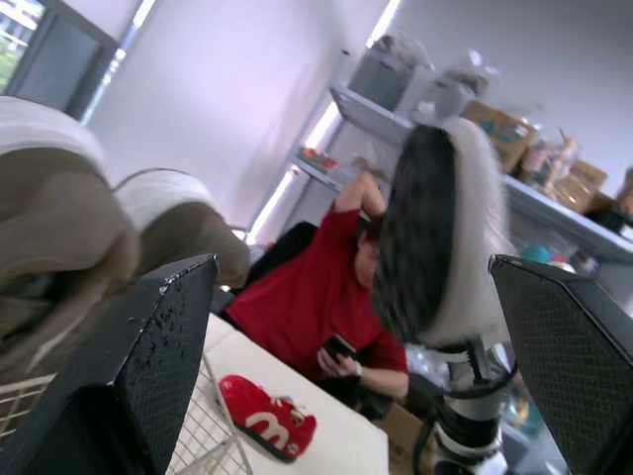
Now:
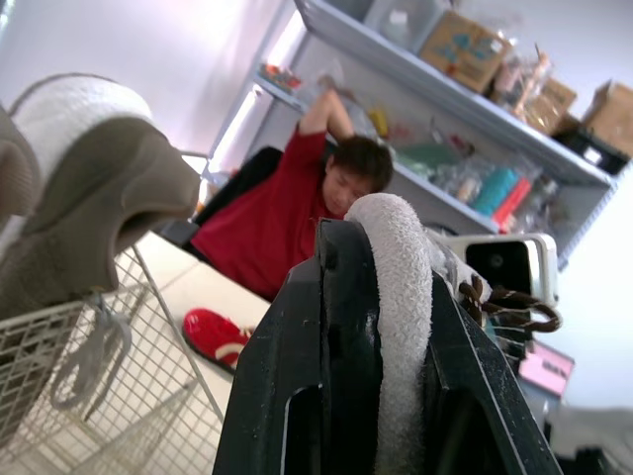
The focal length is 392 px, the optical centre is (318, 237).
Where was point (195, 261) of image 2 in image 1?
[230, 329]
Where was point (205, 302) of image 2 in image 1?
[238, 369]
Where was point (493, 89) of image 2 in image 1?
[520, 170]
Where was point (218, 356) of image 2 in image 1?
[248, 424]
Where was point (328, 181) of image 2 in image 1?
[360, 256]
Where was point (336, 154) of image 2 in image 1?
[369, 230]
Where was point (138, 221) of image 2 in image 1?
moved
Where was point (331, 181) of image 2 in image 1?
[363, 256]
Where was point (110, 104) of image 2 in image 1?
[183, 191]
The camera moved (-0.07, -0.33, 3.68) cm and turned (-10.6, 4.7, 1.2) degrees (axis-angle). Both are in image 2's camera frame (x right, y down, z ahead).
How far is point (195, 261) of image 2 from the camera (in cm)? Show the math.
In image 1: (230, 329)
Lens distortion: small
With the camera's turn undone = (230, 329) rotated by (10.6, -4.7, -1.2) degrees = (199, 258)
Parallax in x = 199 − 195 = 4 px, too small to triangulate
Depth by eye ≈ 72.4 cm
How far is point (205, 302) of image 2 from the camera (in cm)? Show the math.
In image 1: (238, 369)
Lens distortion: small
With the camera's turn undone = (238, 369) rotated by (10.6, -4.7, -1.2) degrees = (210, 296)
Parallax in y = 296 − 302 = -6 px, too small to triangulate
Depth by eye ≈ 62.8 cm
